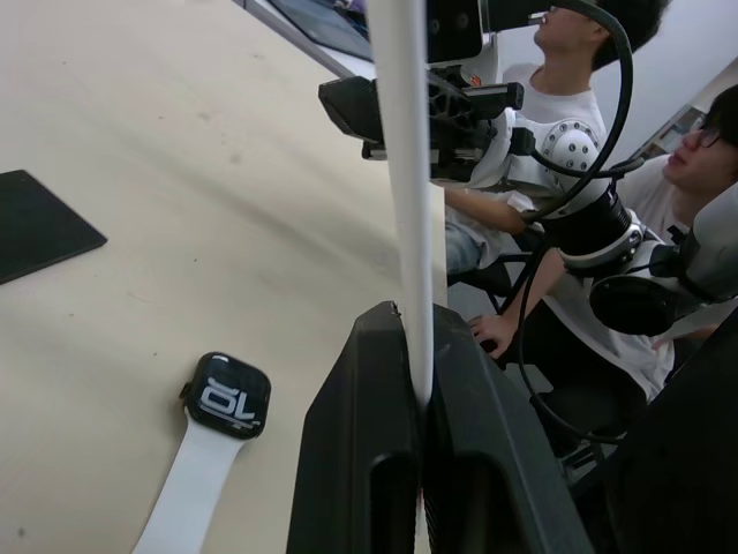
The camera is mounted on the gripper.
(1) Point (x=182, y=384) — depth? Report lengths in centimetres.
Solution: 19.0 cm.
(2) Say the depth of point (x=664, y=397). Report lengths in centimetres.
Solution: 29.2 cm.
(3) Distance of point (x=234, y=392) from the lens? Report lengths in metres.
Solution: 0.190 m.
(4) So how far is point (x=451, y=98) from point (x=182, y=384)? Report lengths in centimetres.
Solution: 19.3 cm.
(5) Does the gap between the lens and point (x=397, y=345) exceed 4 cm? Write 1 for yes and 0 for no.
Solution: 1
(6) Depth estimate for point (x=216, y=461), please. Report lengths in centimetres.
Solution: 17.6 cm.
